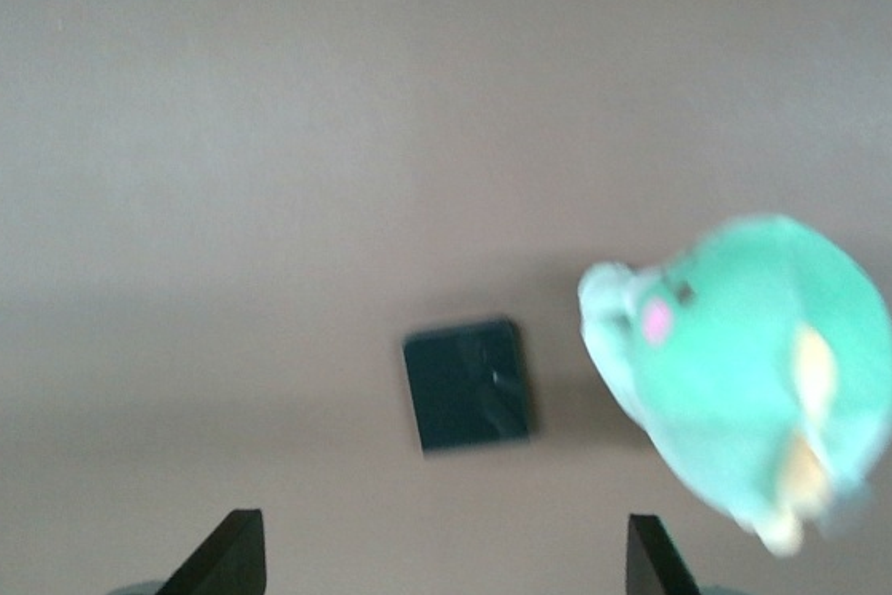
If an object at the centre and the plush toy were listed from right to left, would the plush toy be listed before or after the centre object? Before
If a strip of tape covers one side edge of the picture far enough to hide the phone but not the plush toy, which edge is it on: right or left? Left
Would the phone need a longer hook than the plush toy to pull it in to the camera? Yes
